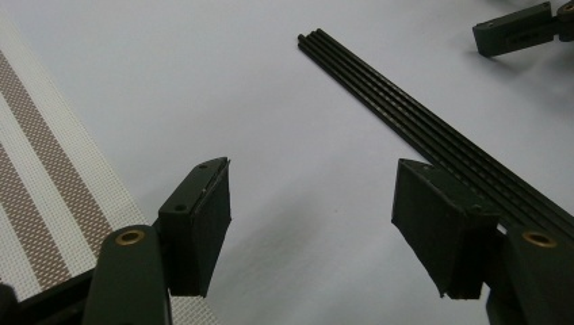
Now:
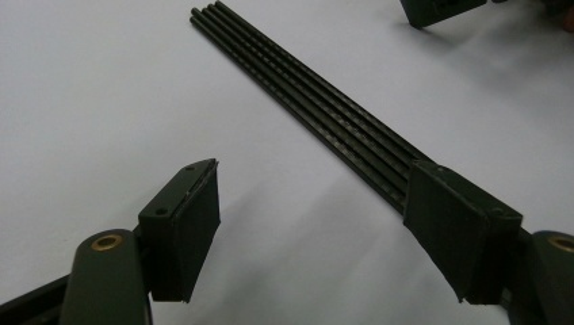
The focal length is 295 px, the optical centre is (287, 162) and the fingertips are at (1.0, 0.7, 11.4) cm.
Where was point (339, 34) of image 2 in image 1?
[417, 58]
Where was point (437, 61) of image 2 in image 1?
[505, 86]
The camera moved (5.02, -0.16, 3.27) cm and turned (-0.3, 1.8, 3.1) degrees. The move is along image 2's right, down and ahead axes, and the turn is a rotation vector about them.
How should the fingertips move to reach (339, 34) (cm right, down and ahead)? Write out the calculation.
In image 1: (417, 58)
Lens distortion: small
With the camera's turn undone = (417, 58) rotated by (0.3, -1.8, -3.1) degrees = (401, 51)
Shift in x = 401 - 339 = 62 px
Pixels from centre = 401 - 287 = 114 px
Depth = (focal length · move right - pixels from centre · move ahead) / shift = (295 · 5.02 - 114 · 3.27) / 62 = (1480.9 - 372.78) / 62 = 1108.12 / 62 = 17.9 cm
Right of the camera = (x - centre x) · depth / focal length = (339 - 287) · 17.9 / 295 = 3.2 cm
Down from the camera = (y - centre y) · depth / focal length = (34 - 162) · 17.9 / 295 = -7.8 cm
Offset = (right, down, depth) - fingertips = (3.2, -7.8, 17.9) - (1.0, 0.7, 11.4) = (2.2, -8.5, 6.5) cm
Is that point where the fingertips would close? no
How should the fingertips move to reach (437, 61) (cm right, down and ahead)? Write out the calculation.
In image 1: (505, 86)
Lens distortion: small
With the camera's turn undone = (505, 86) rotated by (0.3, -1.8, -3.1) degrees = (487, 75)
Shift in x = 487 - 437 = 50 px
Pixels from centre = 487 - 287 = 200 px
Depth = (focal length · move right - pixels from centre · move ahead) / shift = (295 · 5.02 - 200 · 3.27) / 50 = (1480.9 - 654) / 50 = 826.9 / 50 = 16.5 cm
Right of the camera = (x - centre x) · depth / focal length = (437 - 287) · 16.5 / 295 = 8.4 cm
Down from the camera = (y - centre y) · depth / focal length = (61 - 162) · 16.5 / 295 = -5.6 cm
Offset = (right, down, depth) - fingertips = (8.4, -5.6, 16.5) - (1.0, 0.7, 11.4) = (7.4, -6.3, 5.1) cm
Is that point where the fingertips would close? no
